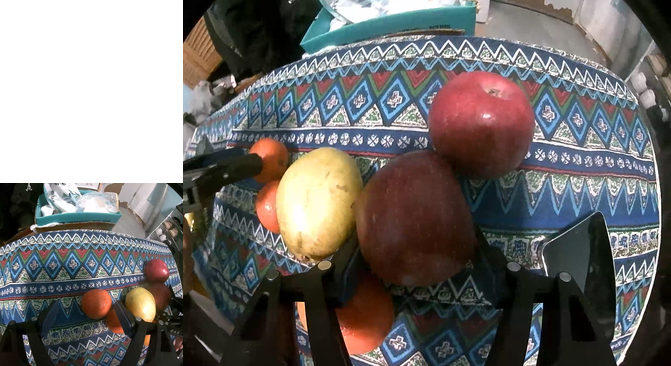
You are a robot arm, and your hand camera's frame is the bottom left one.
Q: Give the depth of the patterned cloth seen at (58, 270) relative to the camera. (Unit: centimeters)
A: It's roughly 14.1 centimeters from the lens.
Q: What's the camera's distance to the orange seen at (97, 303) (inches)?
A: About 4.3 inches from the camera.
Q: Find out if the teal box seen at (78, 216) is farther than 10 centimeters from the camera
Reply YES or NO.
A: YES
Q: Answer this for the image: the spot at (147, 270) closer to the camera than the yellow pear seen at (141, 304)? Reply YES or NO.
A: NO
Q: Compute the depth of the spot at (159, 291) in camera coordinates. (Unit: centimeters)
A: 15.2 centimeters.
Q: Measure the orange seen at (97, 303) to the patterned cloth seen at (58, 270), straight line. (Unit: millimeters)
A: roughly 85 millimeters
